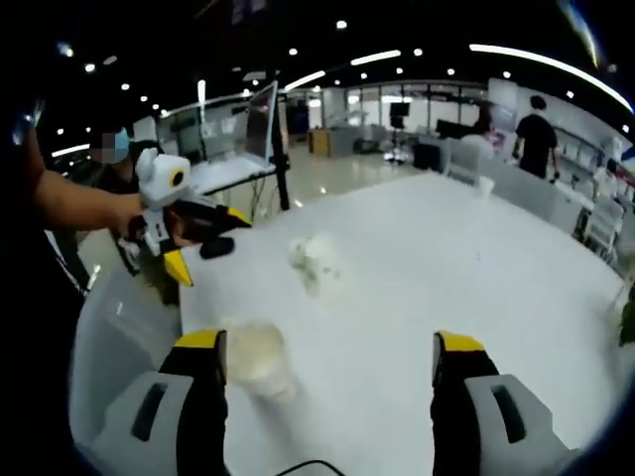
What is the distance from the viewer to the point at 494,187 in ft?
2.51

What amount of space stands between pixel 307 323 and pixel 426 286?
0.22 meters

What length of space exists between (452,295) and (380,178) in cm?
362.1

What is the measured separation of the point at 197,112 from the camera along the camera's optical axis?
14.003ft

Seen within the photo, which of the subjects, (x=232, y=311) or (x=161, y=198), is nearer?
(x=161, y=198)

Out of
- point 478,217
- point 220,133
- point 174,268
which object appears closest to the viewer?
point 174,268

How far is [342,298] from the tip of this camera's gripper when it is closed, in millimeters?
223

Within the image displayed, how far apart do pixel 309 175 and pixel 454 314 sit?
3999 millimetres

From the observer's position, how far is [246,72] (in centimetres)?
381.3

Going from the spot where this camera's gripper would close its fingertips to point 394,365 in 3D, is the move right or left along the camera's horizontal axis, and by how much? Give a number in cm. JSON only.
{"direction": "right", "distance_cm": 7.8}

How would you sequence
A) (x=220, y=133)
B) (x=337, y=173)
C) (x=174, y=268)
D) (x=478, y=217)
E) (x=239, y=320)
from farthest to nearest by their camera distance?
(x=220, y=133)
(x=337, y=173)
(x=478, y=217)
(x=239, y=320)
(x=174, y=268)

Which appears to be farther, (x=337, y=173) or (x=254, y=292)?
(x=337, y=173)

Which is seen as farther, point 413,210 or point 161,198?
point 413,210

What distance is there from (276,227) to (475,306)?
0.51 metres

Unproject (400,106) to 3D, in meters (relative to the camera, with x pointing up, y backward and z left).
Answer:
(3.067, -3.864, -1.660)

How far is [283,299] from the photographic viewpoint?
34.9cm

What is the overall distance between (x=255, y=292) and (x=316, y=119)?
597.0 centimetres

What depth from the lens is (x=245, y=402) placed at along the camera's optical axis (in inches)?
7.58

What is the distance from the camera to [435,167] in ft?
12.63

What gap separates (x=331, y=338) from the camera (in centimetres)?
28.1

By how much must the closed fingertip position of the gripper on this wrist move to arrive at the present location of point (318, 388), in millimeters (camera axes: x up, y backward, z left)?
(-127, -88, 21)

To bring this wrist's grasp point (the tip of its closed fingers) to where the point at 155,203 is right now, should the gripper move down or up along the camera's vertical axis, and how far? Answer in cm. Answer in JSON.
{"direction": "up", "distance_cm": 10.7}

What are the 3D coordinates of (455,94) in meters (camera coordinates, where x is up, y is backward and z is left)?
(3.793, -3.671, -3.319)

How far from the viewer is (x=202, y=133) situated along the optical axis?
464.5 cm

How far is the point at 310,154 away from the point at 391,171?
256.8cm

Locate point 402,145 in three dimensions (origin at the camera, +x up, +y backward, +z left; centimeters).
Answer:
(254.5, -490.7, -198.4)

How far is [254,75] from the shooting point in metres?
4.03
